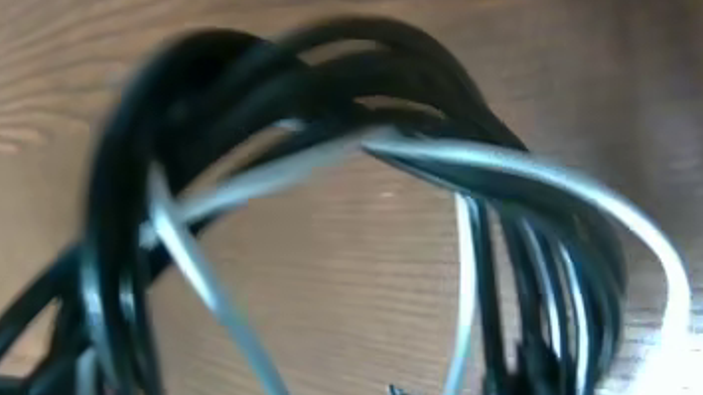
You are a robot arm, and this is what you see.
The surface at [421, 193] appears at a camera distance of 0.224 metres.
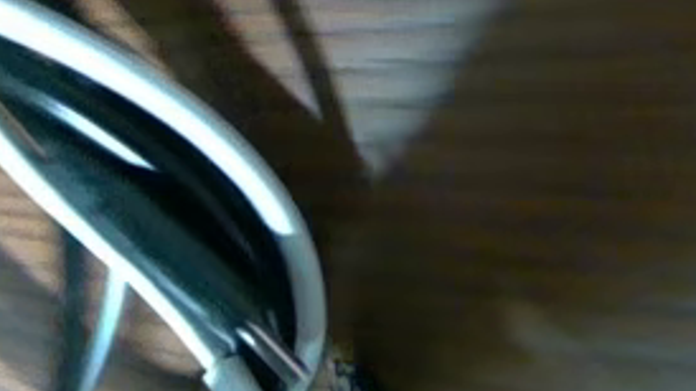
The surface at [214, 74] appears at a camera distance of 0.082 metres.
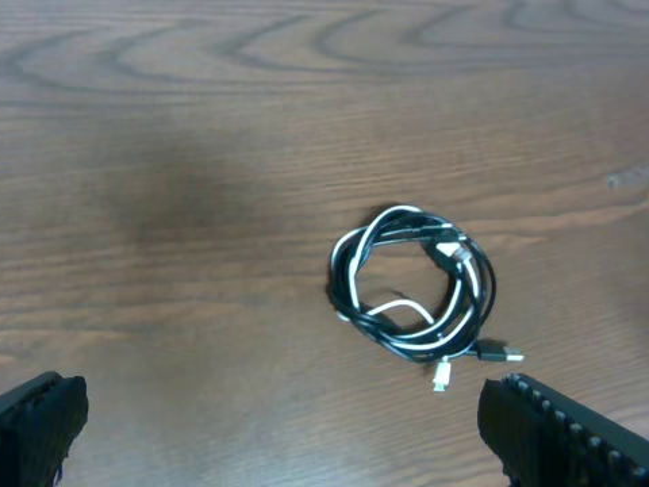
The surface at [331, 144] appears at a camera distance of 0.407 metres.
